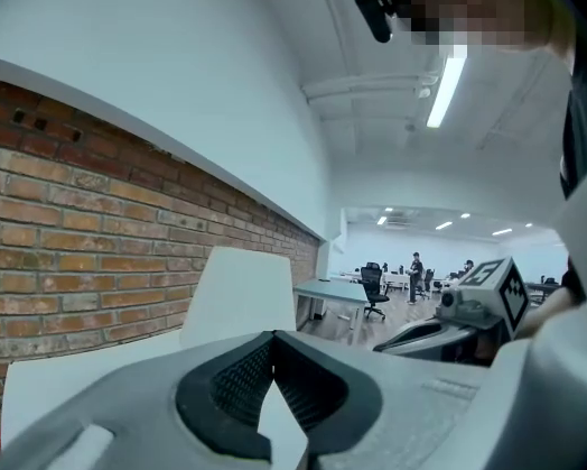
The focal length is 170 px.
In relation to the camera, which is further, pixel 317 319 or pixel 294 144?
pixel 317 319

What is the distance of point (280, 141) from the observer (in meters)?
1.091

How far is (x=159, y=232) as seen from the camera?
50.2cm

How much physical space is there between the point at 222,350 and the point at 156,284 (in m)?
0.628

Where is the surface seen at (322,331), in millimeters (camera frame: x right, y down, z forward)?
(459, 1460, 2340)

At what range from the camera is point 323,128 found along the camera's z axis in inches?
92.39

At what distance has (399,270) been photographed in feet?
16.557

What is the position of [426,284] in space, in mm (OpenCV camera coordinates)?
(4548, 1581, 4898)

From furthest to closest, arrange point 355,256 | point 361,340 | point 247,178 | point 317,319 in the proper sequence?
1. point 355,256
2. point 317,319
3. point 361,340
4. point 247,178

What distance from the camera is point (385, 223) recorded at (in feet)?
17.884

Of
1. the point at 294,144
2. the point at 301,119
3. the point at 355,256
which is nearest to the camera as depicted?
the point at 294,144

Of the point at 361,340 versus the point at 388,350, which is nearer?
the point at 388,350

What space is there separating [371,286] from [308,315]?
1.510 meters

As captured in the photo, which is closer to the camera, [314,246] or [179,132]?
[179,132]

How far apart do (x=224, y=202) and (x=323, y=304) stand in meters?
2.566

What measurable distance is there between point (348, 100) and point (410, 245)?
4943 mm

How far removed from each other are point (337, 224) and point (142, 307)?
2.796 meters

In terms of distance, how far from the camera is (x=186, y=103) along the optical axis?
0.424m

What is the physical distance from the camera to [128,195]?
1.279ft

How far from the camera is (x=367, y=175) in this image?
285.3 centimetres

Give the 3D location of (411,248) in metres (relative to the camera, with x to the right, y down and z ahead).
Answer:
(3.923, 0.388, 5.076)

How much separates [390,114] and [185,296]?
2.970 metres

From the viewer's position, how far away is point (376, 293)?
3.255 metres
